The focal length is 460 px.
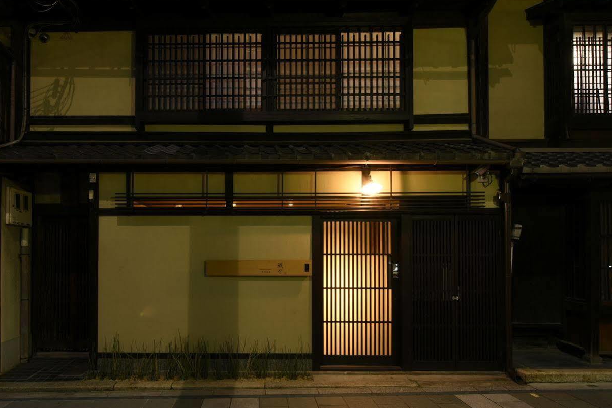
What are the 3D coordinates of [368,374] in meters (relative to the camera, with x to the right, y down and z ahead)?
(1.07, 2.99, 8.03)

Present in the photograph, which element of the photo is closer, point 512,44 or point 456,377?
point 456,377

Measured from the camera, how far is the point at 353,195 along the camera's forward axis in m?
8.42

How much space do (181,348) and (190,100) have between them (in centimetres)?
462

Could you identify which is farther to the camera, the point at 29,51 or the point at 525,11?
the point at 525,11

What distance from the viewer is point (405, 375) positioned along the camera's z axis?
7.96 metres

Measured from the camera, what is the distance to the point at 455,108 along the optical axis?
9259 mm

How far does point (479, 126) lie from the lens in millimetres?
9662

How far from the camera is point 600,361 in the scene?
8809 millimetres

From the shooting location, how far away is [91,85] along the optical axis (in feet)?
28.5

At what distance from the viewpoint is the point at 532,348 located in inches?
394

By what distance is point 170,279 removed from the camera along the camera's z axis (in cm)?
794

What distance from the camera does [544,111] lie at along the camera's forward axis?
10.2 m

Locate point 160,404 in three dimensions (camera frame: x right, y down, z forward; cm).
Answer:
(-217, 297, 643)

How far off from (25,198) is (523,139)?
9916 mm

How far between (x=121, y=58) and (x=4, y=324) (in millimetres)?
5386

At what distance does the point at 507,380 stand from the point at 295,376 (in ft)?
11.8

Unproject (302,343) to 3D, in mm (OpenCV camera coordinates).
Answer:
(-84, 2477, 8055)

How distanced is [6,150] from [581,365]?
10972mm

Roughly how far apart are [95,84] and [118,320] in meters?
4.49
